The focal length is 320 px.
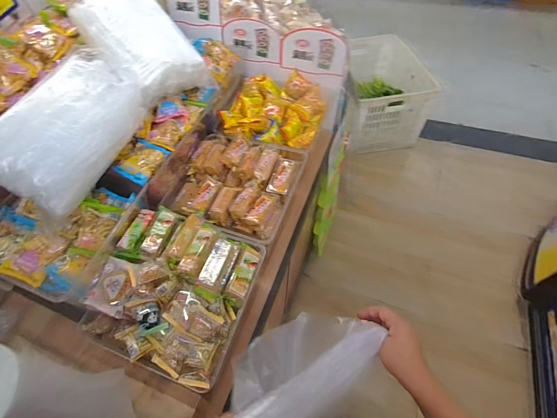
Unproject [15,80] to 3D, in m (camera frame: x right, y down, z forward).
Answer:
(-0.636, -0.309, 0.696)

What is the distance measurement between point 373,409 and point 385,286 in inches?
20.33

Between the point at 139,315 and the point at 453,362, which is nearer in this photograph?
the point at 139,315

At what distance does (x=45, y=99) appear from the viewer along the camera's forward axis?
56.5 centimetres

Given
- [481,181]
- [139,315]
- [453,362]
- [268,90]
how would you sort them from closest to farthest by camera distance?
[139,315] < [268,90] < [453,362] < [481,181]

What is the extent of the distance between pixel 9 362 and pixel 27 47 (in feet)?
2.751

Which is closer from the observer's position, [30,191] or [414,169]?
[30,191]

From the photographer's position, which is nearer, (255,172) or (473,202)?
(255,172)

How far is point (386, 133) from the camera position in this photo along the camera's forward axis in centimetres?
214.6

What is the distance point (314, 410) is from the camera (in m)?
0.406

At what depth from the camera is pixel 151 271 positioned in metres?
0.589

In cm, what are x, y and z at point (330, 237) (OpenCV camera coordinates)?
(26.1, 14.6, 166.6)

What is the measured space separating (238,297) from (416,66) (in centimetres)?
218.6

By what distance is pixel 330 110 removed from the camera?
42.51 inches

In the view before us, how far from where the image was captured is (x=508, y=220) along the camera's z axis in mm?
2166

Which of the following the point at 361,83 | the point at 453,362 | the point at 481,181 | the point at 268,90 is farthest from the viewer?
the point at 361,83

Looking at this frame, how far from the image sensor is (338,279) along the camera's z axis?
1618 mm

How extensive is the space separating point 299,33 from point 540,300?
160.4 cm

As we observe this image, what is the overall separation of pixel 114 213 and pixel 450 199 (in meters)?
2.209

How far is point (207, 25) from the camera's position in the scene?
1006 mm

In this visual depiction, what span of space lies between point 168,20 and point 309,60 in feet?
1.446

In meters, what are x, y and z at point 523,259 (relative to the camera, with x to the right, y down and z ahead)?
(1.250, 0.262, 1.783)

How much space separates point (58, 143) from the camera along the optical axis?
559 mm
